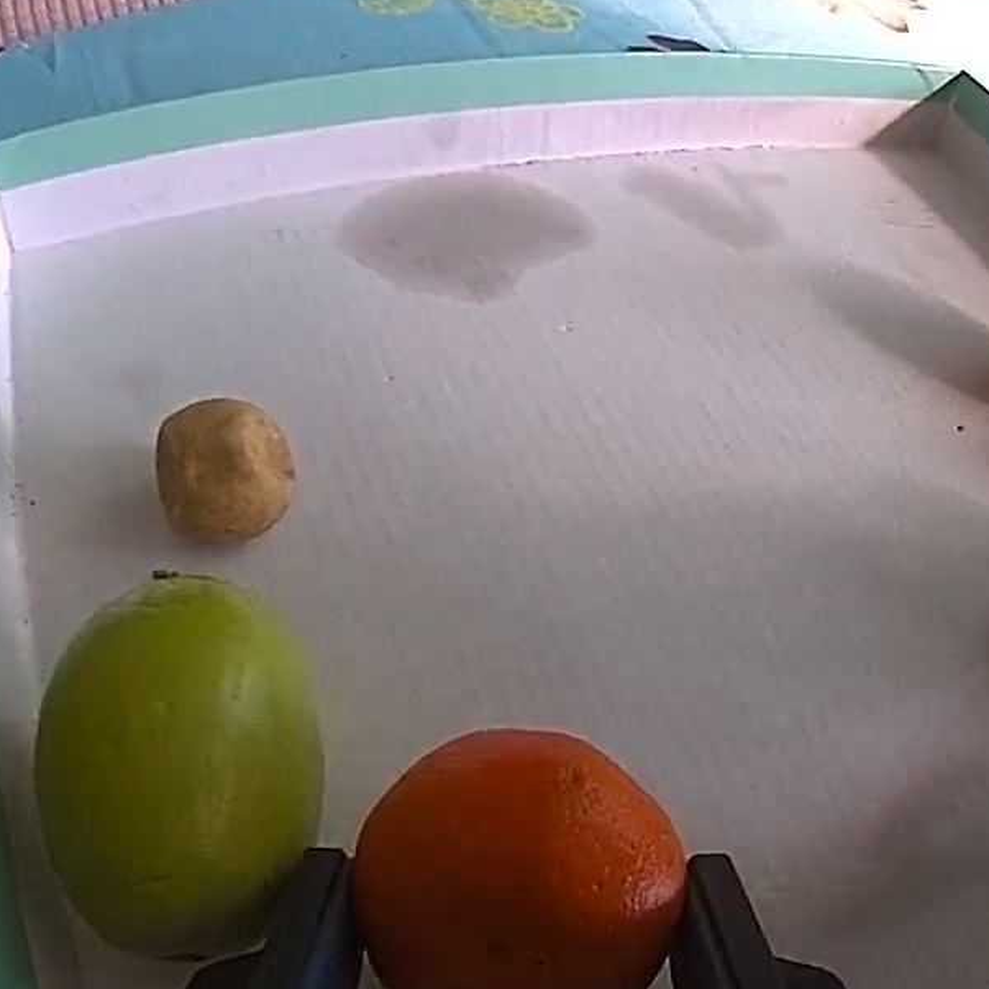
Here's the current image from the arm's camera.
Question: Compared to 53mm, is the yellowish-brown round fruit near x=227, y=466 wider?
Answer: no

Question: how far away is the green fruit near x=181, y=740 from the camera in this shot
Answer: 114mm

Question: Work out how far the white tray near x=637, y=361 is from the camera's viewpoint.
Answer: 208mm

